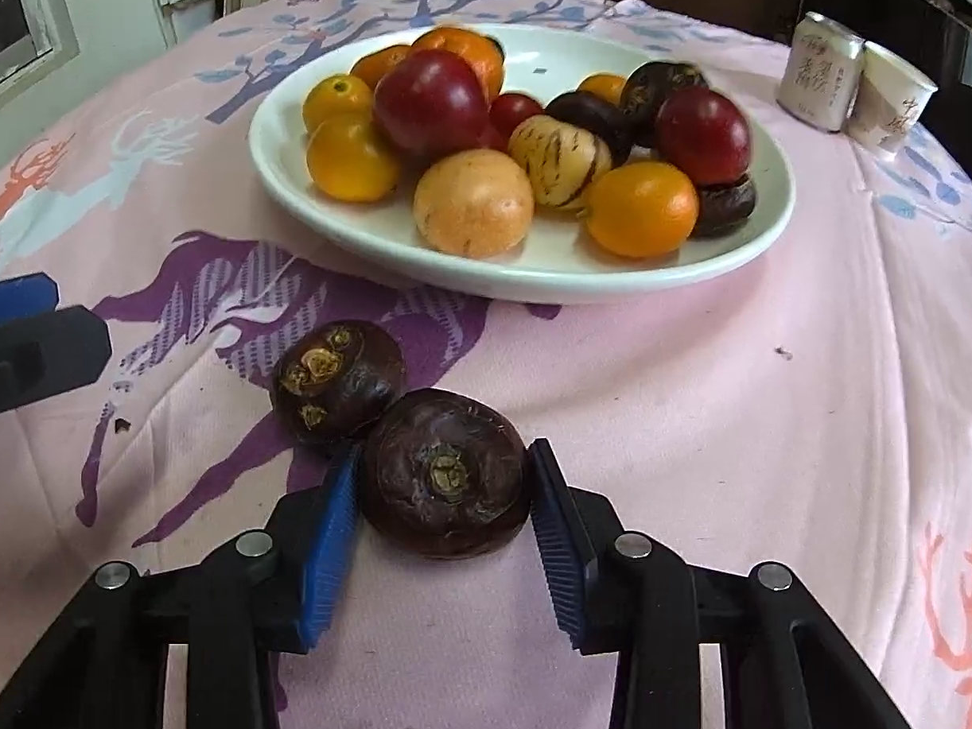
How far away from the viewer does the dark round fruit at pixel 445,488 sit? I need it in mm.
Somewhere near 103 millimeters.
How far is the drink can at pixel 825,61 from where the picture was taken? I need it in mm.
The depth is 246 millimeters.
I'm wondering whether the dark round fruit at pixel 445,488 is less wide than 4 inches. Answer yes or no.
yes
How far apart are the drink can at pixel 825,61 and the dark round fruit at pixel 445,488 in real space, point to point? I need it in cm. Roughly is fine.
Straight line: 40 centimeters.
